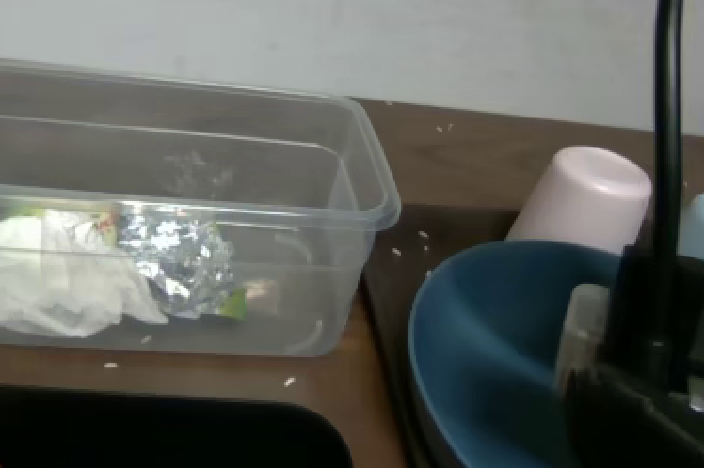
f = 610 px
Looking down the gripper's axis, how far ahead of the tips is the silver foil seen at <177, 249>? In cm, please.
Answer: 15.6 cm.
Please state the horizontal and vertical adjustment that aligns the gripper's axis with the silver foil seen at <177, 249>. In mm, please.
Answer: Left 44 mm; down 70 mm.
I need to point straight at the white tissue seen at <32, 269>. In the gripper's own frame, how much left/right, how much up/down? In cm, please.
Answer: Left 10.9 cm; down 8.0 cm.
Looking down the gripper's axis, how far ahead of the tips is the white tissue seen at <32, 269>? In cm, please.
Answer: 15.4 cm.
